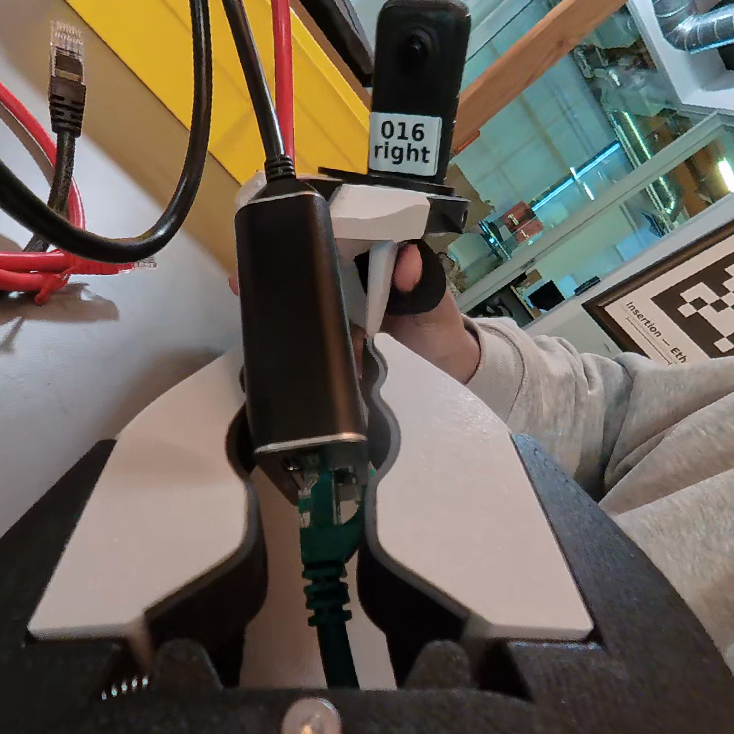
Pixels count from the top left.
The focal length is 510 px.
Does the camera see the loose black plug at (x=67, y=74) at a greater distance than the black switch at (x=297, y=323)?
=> Yes.
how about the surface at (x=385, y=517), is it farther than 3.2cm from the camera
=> Yes.
